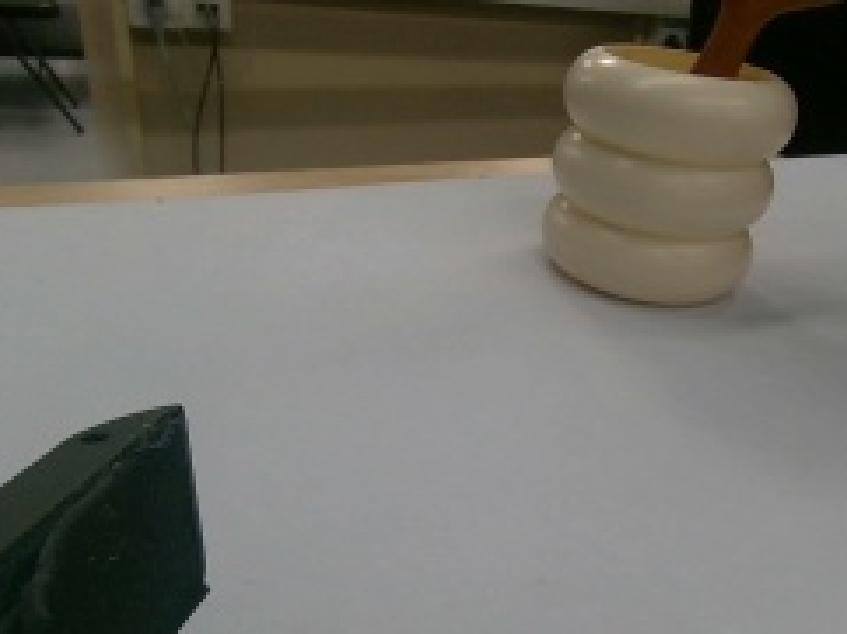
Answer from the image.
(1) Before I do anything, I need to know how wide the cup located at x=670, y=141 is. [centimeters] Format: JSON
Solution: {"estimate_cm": 10}
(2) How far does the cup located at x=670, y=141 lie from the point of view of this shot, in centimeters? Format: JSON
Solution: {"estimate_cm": 31}
